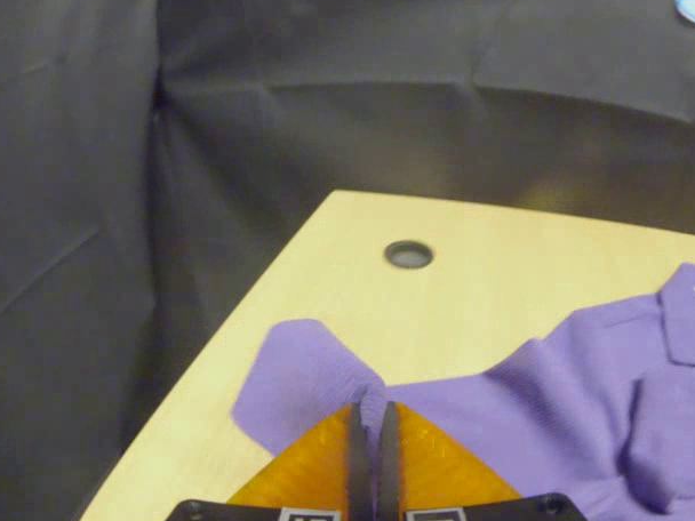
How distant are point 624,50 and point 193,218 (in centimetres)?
89.5

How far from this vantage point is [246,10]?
0.490 m

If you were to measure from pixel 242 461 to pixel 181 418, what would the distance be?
66 millimetres

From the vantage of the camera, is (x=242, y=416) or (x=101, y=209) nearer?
(x=242, y=416)

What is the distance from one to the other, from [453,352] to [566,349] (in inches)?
3.86

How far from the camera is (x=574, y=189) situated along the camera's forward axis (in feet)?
1.464

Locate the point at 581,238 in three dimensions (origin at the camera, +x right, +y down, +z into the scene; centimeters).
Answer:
(30.6, -3.3, 40.9)

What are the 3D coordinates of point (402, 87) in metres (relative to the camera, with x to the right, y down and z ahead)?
(0.078, -0.289, 0.477)

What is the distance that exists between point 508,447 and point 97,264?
2.426 feet

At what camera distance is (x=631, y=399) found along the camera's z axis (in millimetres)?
191

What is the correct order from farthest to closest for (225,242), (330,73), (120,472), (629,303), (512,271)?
(225,242) → (330,73) → (512,271) → (629,303) → (120,472)

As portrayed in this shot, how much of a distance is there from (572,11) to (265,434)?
618mm

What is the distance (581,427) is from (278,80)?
65.6cm

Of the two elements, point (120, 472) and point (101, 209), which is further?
point (101, 209)

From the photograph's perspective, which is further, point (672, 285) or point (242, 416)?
point (672, 285)

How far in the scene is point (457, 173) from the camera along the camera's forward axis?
0.516 metres

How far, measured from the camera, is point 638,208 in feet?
1.343

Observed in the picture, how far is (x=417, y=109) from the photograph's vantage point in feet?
1.597

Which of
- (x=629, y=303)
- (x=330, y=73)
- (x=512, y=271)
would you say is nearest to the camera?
(x=629, y=303)

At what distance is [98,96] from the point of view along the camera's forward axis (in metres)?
0.518

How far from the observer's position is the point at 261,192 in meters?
0.691

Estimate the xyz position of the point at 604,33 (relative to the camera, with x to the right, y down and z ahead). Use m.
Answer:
(0.334, -0.345, 0.302)

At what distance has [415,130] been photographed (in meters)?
0.507
